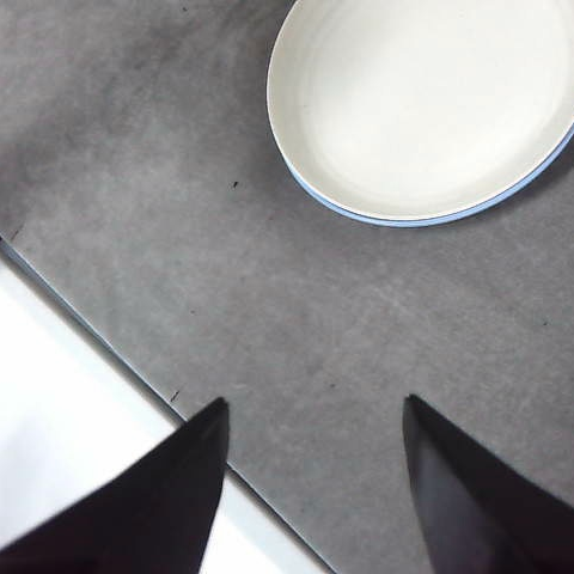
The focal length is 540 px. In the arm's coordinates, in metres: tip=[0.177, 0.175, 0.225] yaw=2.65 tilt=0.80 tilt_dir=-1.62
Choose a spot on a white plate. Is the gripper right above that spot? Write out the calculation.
White plate: at (435, 101)
Where the gripper would land: (457, 451)
Offset right in the image ≈ 0.005 m, ignoring height (the point only appears left of the landing spot because of the viewpoint)
Offset up in the image ≈ 0.216 m
Image right, in the arm's axes = (cos(yaw), sin(yaw)) = (cos(2.65), sin(2.65)) = (-0.882, 0.472)
Image up, in the arm's axes = (-sin(yaw), cos(yaw)) = (-0.472, -0.882)
Move = offset right × image right + offset up × image up = 0.005 × (-0.882, 0.472) + 0.216 × (-0.472, -0.882) = (-0.106, -0.188) m
New position = tip + move = (0.177, 0.175) + (-0.106, -0.188) = (0.071, -0.013) m
Length of the move = √((-0.106)² + (-0.188)²) = 0.216 m
Lined up (within 0.02 m)? 0.216 ≥ 0.02, so no
